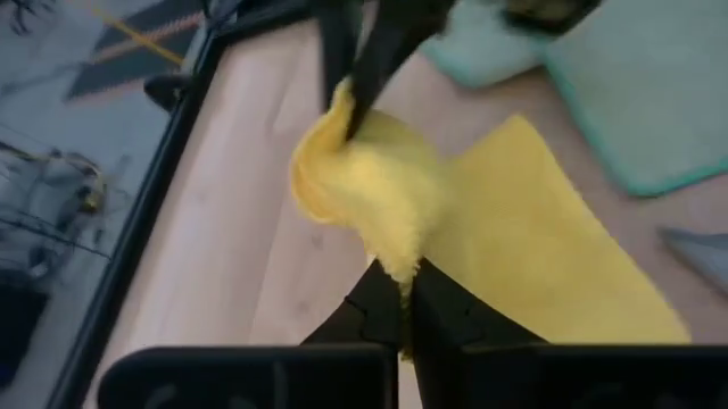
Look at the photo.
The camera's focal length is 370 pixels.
The distance from the camera to the spot at [61, 125] exceeds that to the spot at [38, 244] by 0.64 m.
The distance separating the spot at [596, 249] and the spot at [131, 107] is roughly 2.83 m.
In this image, the depth of the spot at [131, 107] is roughly 2.38 m.
Between the spot at [240, 165] and the spot at [61, 125], the distance is 3.26 m.
A string stretched from the spot at [38, 244] to the spot at [44, 219] would measure 0.19 m.
